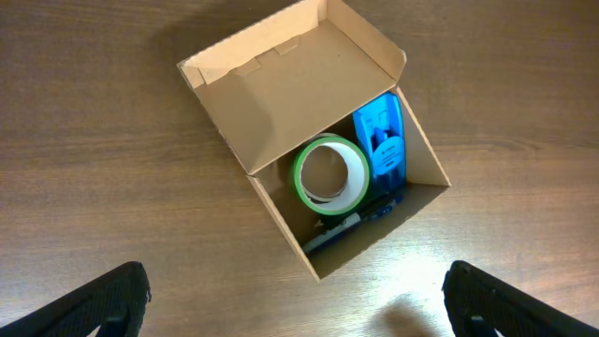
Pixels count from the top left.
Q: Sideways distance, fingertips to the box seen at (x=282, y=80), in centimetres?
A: 2.1 cm left.
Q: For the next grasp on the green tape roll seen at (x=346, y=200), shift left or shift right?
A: Right, judging by the image.
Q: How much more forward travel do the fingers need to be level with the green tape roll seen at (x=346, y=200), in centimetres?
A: Looks like 24.2 cm.
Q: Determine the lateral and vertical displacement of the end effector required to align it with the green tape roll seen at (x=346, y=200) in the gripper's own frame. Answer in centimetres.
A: It's 5.6 cm right and 12.4 cm down.
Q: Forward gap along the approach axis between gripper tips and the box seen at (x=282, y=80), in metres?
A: Estimated 0.291 m.
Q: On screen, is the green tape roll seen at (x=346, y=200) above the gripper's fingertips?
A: Yes.
